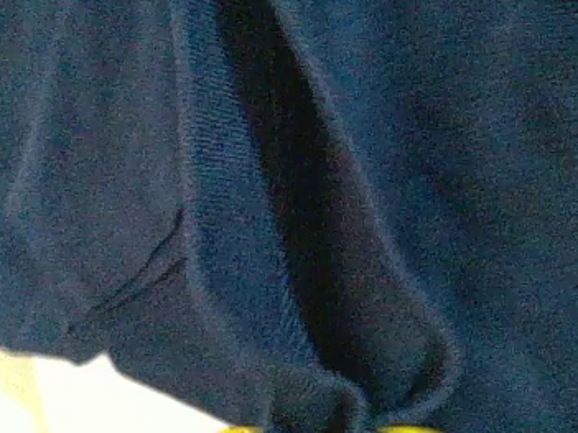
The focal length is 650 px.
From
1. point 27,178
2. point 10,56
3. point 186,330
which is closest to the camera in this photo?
point 186,330

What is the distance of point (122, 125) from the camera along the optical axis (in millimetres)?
214

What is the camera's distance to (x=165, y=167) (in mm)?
199

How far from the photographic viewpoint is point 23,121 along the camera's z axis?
0.261 m

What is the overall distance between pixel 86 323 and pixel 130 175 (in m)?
0.069

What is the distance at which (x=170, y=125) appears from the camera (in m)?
0.193

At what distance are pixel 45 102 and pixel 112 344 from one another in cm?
9.4

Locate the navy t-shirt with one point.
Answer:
(572, 124)

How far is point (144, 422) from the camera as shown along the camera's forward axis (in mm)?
273

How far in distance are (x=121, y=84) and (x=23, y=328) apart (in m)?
0.127

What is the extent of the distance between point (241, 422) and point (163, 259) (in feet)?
0.194

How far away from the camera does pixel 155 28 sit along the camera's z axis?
189 mm

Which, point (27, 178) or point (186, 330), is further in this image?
point (27, 178)

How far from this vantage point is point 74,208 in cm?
23.4

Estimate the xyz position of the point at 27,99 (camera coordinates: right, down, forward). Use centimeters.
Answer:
(-10.3, -4.6, 25.7)

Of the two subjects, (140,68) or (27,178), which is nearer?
(140,68)

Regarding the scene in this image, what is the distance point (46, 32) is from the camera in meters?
0.238

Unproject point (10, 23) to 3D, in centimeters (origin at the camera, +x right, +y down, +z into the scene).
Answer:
(-11.0, -7.6, 25.9)
